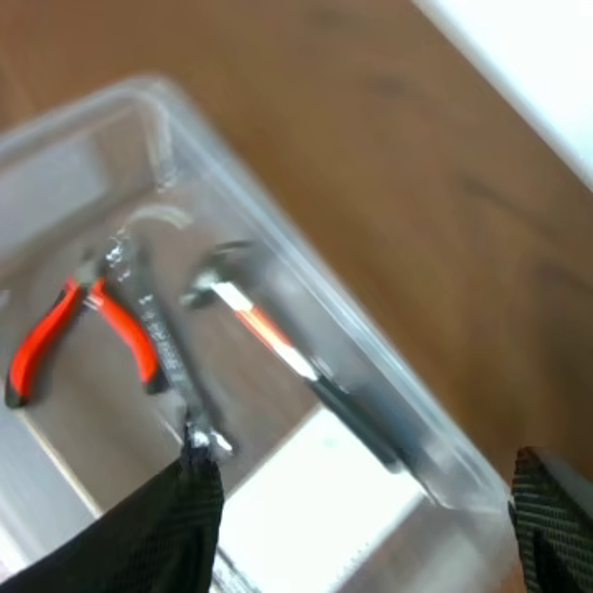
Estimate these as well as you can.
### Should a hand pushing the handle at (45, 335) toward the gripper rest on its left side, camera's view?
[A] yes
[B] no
A

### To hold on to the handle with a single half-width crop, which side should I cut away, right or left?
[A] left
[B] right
B

